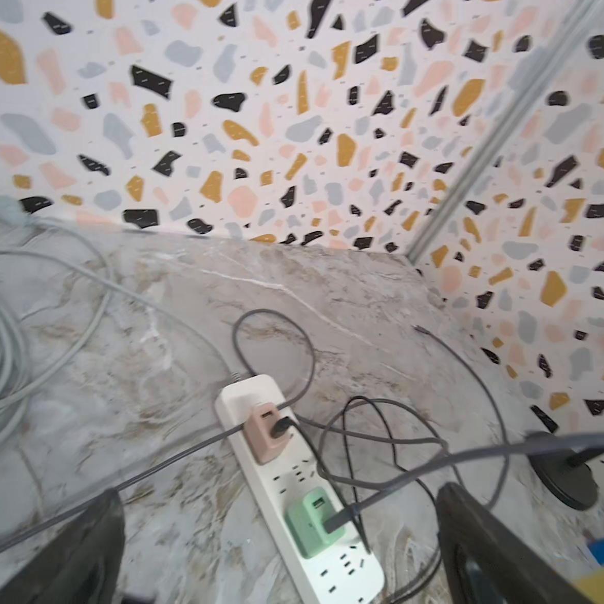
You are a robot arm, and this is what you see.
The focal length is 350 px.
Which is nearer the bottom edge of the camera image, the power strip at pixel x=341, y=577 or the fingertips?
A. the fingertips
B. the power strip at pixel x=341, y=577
B

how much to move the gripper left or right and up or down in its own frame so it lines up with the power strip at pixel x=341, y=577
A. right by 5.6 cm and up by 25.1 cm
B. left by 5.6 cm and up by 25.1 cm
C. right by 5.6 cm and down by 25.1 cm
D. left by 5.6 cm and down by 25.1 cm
C

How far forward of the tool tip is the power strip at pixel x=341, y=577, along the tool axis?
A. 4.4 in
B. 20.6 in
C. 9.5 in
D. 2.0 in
A

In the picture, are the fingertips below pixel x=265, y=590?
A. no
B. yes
A

